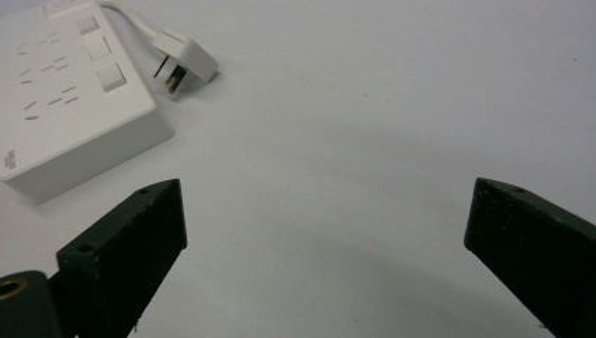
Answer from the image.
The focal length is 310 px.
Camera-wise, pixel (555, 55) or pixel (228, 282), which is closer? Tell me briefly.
The closer one is pixel (228, 282).

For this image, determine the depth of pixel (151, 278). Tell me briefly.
It's about 7.5 cm away.

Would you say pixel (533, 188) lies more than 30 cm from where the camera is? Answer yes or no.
no

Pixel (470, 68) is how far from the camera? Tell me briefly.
Maybe 20.0 cm.

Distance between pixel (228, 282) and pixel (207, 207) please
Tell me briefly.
Around 4.2 cm.

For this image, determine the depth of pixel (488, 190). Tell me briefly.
I'd estimate 8.5 cm.

